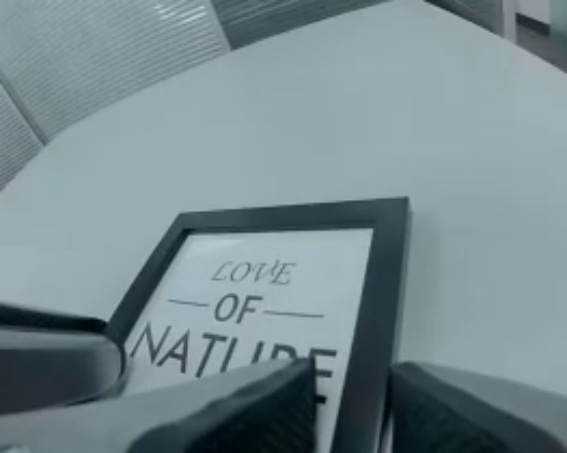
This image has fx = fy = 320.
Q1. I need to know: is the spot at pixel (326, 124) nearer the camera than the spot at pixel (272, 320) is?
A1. No

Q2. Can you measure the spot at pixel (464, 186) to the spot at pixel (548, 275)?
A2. 7.3 centimeters

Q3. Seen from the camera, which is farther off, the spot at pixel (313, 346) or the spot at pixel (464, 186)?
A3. The spot at pixel (464, 186)

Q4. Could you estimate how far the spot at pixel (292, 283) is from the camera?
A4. 14.9 centimeters

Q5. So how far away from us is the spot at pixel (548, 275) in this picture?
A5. 11.5 centimeters

